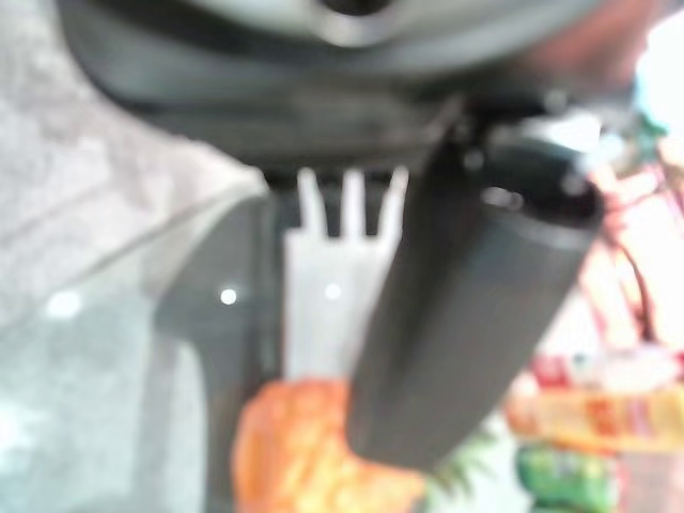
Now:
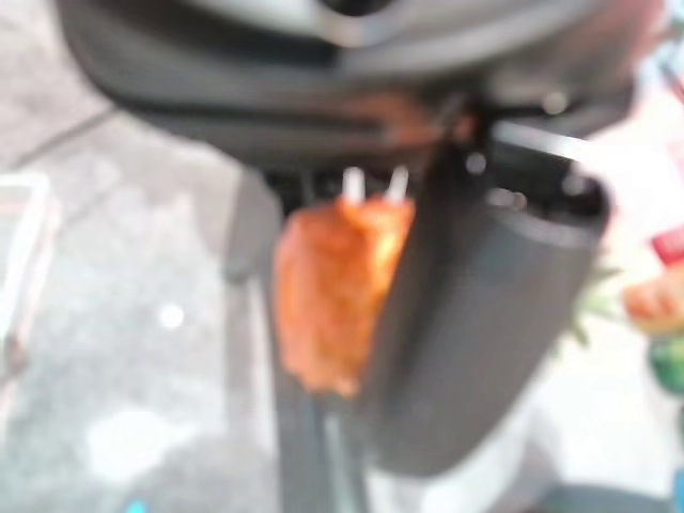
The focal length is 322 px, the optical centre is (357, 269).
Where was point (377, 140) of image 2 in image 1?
on the gripper
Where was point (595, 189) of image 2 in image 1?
on the gripper
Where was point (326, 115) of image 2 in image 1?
on the gripper
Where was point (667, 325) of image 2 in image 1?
[532, 438]
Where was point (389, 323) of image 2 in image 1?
on the gripper
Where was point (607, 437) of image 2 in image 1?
out of view
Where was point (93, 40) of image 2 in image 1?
on the gripper
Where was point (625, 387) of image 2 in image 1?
[495, 480]
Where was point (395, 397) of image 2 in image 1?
on the gripper
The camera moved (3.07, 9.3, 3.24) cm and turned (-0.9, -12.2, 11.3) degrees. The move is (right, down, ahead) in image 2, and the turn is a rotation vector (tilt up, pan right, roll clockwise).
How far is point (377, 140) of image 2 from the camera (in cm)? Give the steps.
In image 1: it moves with the camera, so can't triangulate
Depth ≈ 5.8 cm
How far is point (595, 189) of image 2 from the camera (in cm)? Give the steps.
In image 1: it moves with the camera, so can't triangulate
Depth ≈ 5.3 cm
